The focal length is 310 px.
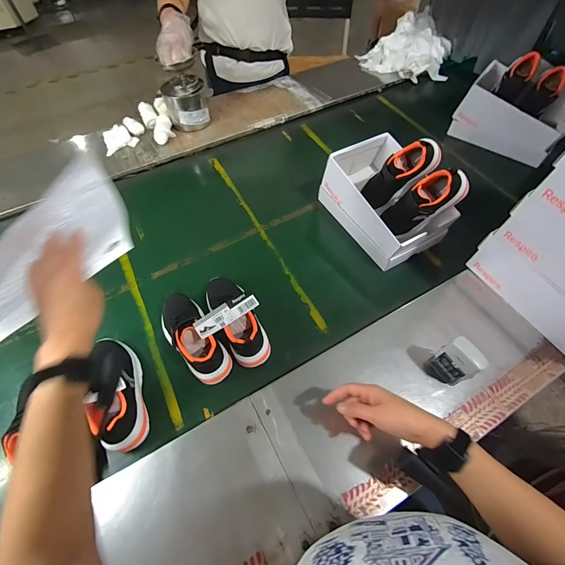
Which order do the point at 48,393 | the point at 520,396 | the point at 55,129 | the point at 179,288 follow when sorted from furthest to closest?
the point at 55,129 → the point at 179,288 → the point at 520,396 → the point at 48,393

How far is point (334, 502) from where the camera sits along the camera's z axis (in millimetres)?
492

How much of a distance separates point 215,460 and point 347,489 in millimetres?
225

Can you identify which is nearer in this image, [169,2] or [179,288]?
[179,288]

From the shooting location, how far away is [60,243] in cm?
42.8

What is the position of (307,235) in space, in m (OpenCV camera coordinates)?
(0.070, -0.129, 0.850)

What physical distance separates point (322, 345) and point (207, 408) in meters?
0.266

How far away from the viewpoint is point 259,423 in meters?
0.559

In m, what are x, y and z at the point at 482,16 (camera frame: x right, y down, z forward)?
(0.675, -0.896, 1.036)

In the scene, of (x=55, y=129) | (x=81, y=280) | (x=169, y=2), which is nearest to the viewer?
(x=81, y=280)

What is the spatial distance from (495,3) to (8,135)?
9.044ft

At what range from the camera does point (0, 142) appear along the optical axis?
2.032m

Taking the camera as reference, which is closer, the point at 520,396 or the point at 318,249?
the point at 520,396

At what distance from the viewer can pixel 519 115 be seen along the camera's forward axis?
2.976ft

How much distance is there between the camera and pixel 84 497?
1.012ft

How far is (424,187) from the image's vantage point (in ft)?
2.286

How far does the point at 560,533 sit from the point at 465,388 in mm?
266

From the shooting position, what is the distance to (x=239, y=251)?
79.7cm

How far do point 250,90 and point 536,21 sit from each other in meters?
0.908

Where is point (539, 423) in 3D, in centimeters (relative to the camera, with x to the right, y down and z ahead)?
(100.9, 55.2, 120.7)

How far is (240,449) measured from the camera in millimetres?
538

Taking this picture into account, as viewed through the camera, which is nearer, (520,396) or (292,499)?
(292,499)

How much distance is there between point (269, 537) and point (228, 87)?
1.335 metres
